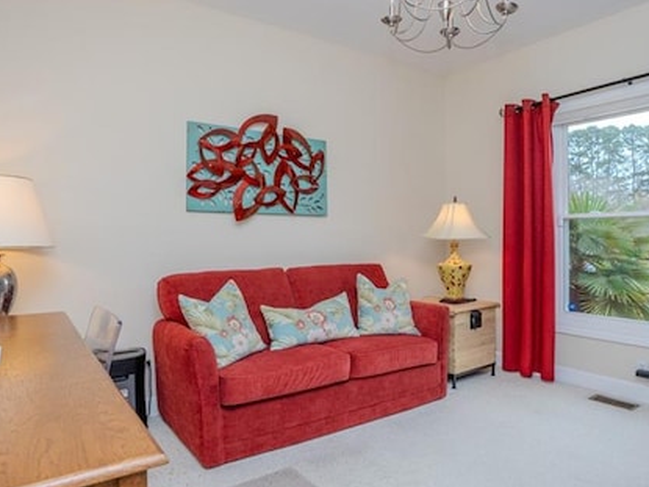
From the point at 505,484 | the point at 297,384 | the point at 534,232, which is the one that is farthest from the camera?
the point at 534,232

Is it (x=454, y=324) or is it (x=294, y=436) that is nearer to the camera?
(x=294, y=436)

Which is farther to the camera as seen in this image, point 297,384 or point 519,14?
point 519,14

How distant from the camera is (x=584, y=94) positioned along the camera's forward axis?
3.33 metres

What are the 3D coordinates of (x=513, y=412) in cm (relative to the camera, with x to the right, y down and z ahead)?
(117, 104, 290)

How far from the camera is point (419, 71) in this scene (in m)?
4.25

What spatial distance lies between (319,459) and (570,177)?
274cm

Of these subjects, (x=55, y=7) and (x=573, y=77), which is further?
(x=573, y=77)

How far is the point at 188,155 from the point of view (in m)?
3.16

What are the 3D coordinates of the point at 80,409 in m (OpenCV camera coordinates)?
(-0.49, 0.33, 1.02)

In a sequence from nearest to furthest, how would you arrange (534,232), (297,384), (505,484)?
(505,484)
(297,384)
(534,232)

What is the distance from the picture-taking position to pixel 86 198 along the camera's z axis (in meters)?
2.87

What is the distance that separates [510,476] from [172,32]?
3127 mm

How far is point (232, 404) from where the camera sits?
7.70 feet

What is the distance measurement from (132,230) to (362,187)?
1.76 meters

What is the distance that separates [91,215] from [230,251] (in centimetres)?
86

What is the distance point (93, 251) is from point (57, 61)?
1055 millimetres

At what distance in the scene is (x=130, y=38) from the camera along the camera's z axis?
2991mm

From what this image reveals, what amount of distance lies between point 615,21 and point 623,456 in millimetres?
2765

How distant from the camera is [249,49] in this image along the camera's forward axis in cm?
340

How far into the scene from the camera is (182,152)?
3143 mm

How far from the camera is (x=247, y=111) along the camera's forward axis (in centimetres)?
338

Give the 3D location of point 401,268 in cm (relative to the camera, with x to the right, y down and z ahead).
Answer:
(67, 22, 415)
